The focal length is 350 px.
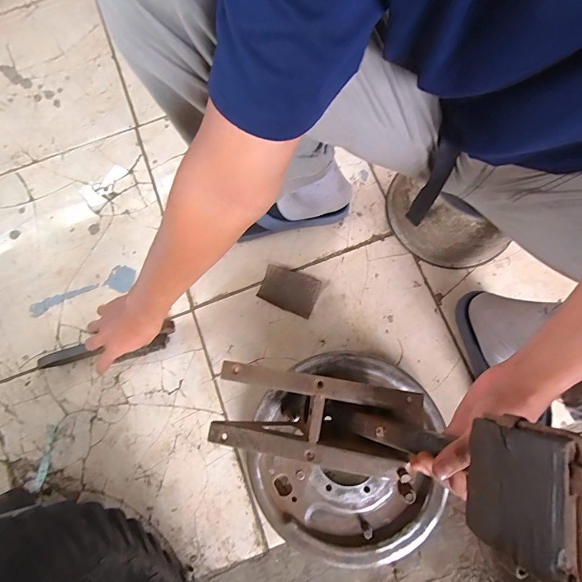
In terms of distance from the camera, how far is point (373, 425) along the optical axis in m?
0.408

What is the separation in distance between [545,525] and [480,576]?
45.3 cm

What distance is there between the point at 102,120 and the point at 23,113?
16.4cm

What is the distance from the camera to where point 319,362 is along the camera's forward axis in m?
0.557

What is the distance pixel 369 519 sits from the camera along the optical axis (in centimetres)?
52.4

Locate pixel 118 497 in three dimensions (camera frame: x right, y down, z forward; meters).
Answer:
(-0.281, 0.337, 0.567)

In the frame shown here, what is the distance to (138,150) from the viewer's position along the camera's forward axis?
2.302ft

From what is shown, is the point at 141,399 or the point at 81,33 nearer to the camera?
the point at 141,399

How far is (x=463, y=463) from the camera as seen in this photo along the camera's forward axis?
29.9cm

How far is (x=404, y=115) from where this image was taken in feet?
1.189

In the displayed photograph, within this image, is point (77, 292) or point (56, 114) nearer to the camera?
point (77, 292)

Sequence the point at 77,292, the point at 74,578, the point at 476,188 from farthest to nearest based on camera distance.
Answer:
the point at 77,292 > the point at 476,188 > the point at 74,578

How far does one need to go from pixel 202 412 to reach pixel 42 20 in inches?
36.14

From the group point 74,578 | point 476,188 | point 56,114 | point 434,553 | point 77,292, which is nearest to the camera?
point 74,578

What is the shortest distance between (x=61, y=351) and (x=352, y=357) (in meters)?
0.486

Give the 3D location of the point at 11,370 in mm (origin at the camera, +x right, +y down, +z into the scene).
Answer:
(-490, 139, 609)

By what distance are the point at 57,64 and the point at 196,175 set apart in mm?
754

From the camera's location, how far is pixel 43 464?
1.895 feet

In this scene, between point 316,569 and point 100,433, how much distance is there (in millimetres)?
411

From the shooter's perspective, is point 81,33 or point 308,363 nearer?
point 308,363

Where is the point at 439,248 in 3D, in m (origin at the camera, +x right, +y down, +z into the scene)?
(0.243, -0.070, 0.569)

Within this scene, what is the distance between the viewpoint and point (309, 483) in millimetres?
539

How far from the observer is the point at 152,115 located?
2.377ft
